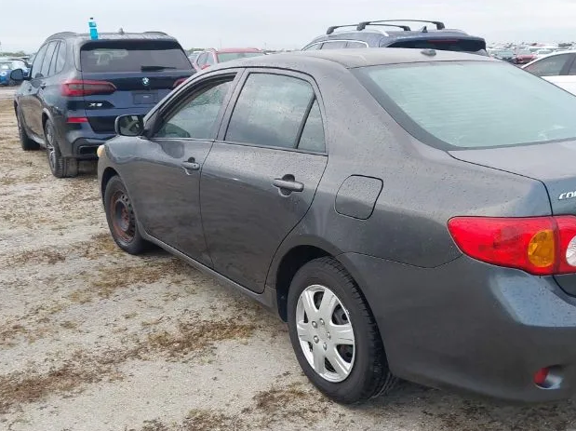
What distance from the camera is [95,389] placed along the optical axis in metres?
3.40

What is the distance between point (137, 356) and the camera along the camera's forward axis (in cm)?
375

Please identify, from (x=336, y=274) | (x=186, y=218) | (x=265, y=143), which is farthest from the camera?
(x=186, y=218)

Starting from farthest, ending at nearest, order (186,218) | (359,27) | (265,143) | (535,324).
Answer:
(359,27)
(186,218)
(265,143)
(535,324)

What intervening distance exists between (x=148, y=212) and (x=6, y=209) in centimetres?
322

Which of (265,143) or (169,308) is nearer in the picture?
(265,143)

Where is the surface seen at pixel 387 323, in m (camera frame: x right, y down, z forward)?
(0.41, 0.44, 2.75)

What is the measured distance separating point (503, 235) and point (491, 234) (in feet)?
0.14

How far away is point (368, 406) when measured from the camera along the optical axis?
3.15m

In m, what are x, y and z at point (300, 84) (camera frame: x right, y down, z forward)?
(0.06, -0.67, 3.50)

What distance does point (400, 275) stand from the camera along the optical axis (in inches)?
104

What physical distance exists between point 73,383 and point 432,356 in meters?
1.91

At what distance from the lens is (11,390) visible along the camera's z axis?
135 inches

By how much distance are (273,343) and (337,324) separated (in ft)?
2.88

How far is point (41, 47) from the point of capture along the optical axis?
10.0 metres

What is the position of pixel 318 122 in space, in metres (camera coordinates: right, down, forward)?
(0.15, -0.45, 3.28)

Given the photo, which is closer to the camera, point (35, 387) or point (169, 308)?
point (35, 387)

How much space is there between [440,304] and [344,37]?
7779mm

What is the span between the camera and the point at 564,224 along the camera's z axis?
2.35 metres

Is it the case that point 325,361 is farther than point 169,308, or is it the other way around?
point 169,308

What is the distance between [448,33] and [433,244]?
7.08 meters

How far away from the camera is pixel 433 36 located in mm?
8466

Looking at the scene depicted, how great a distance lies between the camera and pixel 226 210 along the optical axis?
3.78 metres
